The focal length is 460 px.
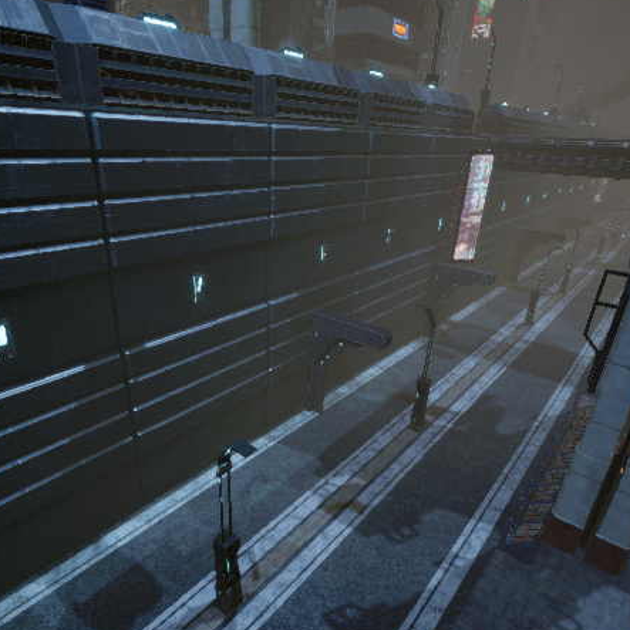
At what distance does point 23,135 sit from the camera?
958cm

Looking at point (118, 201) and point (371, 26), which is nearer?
point (118, 201)

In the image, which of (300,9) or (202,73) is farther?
(300,9)

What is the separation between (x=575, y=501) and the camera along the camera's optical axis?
13.5 metres

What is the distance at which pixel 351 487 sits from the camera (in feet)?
53.7

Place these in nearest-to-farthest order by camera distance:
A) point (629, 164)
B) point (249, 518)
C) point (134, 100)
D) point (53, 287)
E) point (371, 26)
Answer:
point (53, 287)
point (134, 100)
point (249, 518)
point (629, 164)
point (371, 26)

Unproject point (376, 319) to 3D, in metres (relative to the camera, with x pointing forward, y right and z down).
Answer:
(24.35, 3.21, 0.34)

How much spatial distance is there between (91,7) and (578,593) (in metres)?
20.1

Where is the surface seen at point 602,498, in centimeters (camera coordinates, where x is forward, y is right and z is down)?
(1351, 862, 556)

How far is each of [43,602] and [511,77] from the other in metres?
69.3

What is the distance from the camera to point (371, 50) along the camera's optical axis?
34.7 metres

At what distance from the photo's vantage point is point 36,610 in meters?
11.2

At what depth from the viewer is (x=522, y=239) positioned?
138ft

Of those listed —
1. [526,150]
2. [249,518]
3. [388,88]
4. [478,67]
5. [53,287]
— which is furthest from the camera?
[478,67]

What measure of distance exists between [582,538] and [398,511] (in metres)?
5.74

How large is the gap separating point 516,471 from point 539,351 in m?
13.2

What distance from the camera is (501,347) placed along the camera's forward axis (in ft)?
95.6

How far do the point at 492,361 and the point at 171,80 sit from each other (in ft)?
73.1

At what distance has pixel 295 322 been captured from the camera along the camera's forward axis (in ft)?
61.3

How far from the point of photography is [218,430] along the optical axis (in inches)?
664

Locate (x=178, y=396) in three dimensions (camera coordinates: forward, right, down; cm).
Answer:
(1461, -449, 271)

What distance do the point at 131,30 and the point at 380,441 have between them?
16188 mm

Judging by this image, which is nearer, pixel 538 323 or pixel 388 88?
pixel 388 88
